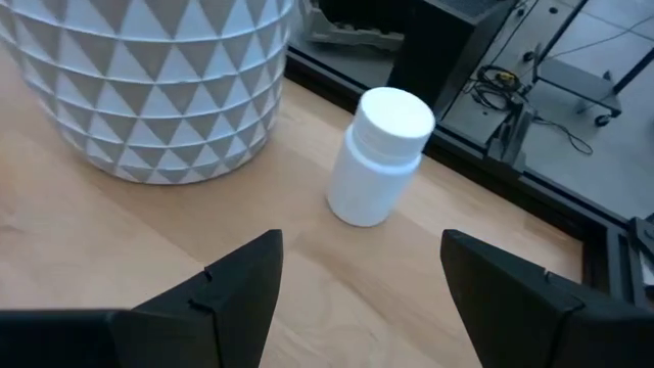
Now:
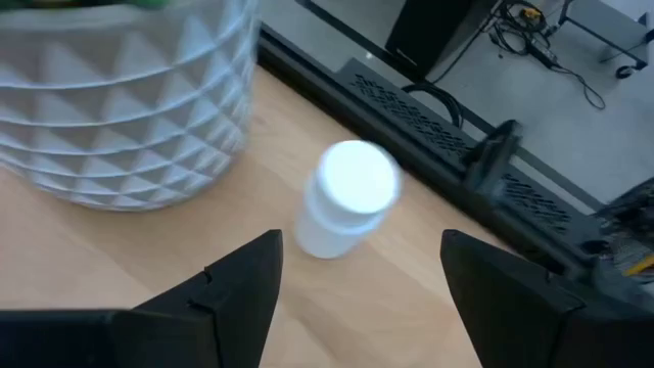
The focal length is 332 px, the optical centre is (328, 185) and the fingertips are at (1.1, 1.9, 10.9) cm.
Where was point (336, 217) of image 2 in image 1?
[381, 150]
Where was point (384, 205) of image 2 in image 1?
[426, 134]
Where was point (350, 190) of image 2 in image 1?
[392, 120]
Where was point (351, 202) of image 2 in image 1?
[394, 129]
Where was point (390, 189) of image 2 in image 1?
[430, 123]
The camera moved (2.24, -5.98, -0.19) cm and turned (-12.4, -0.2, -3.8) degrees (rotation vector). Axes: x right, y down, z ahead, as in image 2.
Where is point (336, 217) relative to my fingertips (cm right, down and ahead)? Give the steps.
In image 1: (381, 150)
Lens distortion: small
With the camera's turn undone = (381, 150) rotated by (12.4, 0.2, 3.8) degrees = (389, 78)
Parallax in y = 78 - 217 = -139 px
Pixels from centre = 78 - 185 = -107 px
Depth = (focal length × move down - pixels from centre × move ahead) / parallax = (332 × (-5.98) - (-107) × (-0.19)) / (-139) = (-1985.36 - 20.33) / (-139) = -2005.69 / (-139) = 14.4 cm
Right of the camera = (x - centre x) × depth / focal length = (336 - 328) × 14.4 / 332 = 0.3 cm
Down from the camera = (y - centre y) × depth / focal length = (217 - 185) × 14.4 / 332 = 1.4 cm
Offset = (right, down, depth) - fingertips = (0.3, 1.4, 14.4) - (1.1, 1.9, 10.9) = (-0.8, -0.5, 3.5) cm
Would the fingertips close on that exact spot? no
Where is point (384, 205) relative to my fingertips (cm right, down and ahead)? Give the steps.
In image 1: (426, 134)
Lens distortion: small
With the camera's turn undone = (426, 134) rotated by (12.4, 0.2, 3.8) degrees = (439, 64)
Parallax in y = 64 - 205 = -141 px
Pixels from centre = 64 - 185 = -121 px
Depth = (focal length × move down - pixels from centre × move ahead) / parallax = (332 × (-5.98) - (-121) × (-0.19)) / (-141) = (-1985.36 - 22.99) / (-141) = -2008.35 / (-141) = 14.2 cm
Right of the camera = (x - centre x) × depth / focal length = (384 - 328) × 14.2 / 332 = 2.4 cm
Down from the camera = (y - centre y) × depth / focal length = (205 - 185) × 14.2 / 332 = 0.9 cm
Offset = (right, down, depth) - fingertips = (2.4, 0.9, 14.2) - (1.1, 1.9, 10.9) = (1.3, -1.0, 3.3) cm
Would the fingertips close on that exact spot? no
